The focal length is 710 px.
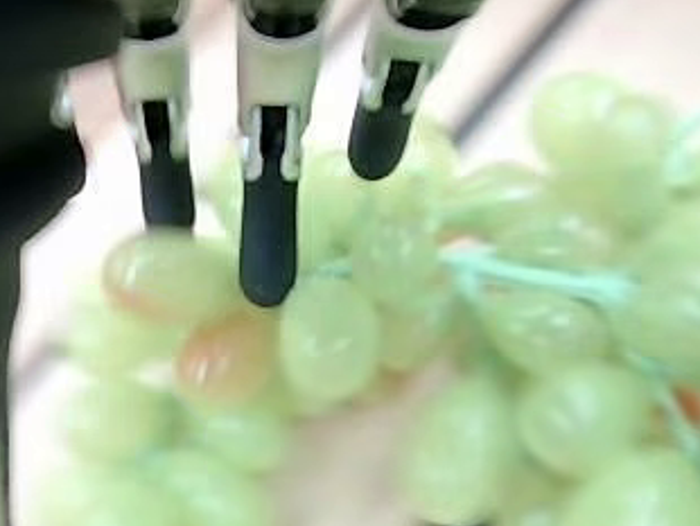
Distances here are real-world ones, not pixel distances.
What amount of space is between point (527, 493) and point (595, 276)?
5.1 centimetres

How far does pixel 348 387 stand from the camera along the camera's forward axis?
0.162 meters

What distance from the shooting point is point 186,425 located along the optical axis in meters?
0.182

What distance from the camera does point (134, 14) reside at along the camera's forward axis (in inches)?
5.06

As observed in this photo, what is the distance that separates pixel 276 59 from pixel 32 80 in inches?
3.64

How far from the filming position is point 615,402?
6.37 inches

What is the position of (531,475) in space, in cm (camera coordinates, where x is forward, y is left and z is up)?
(17.4, -4.1, -4.9)

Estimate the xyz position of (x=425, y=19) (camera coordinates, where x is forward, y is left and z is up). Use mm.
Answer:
(135, -12, 41)

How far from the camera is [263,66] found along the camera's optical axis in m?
0.140

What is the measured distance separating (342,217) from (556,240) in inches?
1.88

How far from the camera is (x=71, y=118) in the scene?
2.43 inches

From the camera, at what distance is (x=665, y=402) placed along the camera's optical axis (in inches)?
6.49

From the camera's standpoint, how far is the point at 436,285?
7.15 inches

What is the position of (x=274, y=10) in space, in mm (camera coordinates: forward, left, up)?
(130, 14, 43)

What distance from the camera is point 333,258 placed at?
17.5 cm

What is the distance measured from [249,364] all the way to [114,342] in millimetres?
35

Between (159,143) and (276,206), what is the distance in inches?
1.15

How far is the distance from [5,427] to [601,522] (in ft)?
0.403
